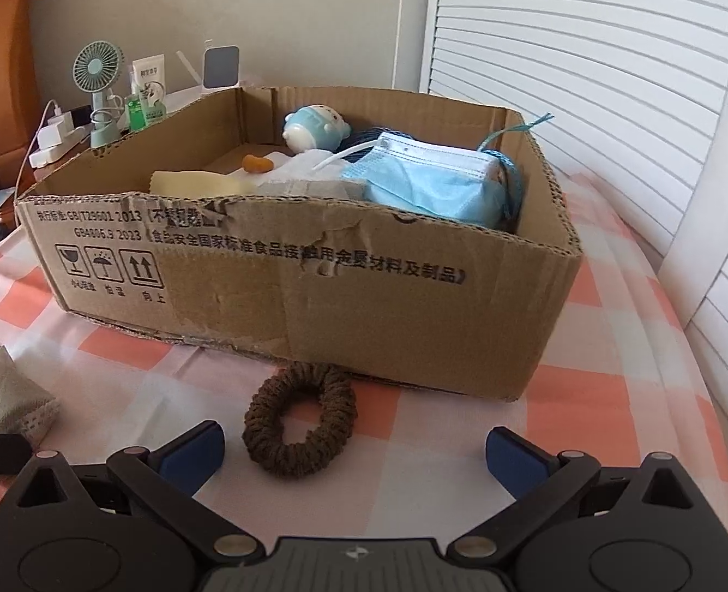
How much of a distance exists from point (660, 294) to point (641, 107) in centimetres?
20.4

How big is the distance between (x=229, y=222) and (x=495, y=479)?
128 mm

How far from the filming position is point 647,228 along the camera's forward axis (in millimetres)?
322

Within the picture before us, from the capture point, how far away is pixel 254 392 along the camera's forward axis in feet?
0.537

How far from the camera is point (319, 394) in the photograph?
0.162 meters

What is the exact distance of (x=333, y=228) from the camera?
0.408 feet

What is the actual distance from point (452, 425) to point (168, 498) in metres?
0.118

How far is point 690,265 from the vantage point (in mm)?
238

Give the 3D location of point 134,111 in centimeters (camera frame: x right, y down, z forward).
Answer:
(-41.1, -34.7, 60.2)

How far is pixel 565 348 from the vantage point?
18.9 cm

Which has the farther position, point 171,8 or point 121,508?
point 171,8

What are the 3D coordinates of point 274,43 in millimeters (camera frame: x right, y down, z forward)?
(-193, -567, 768)

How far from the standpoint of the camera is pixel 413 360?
15.4 cm

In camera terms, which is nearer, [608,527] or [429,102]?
[608,527]

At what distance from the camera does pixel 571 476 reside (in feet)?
0.253

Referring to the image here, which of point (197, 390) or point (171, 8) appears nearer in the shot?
point (197, 390)

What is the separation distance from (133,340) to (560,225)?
19.9cm
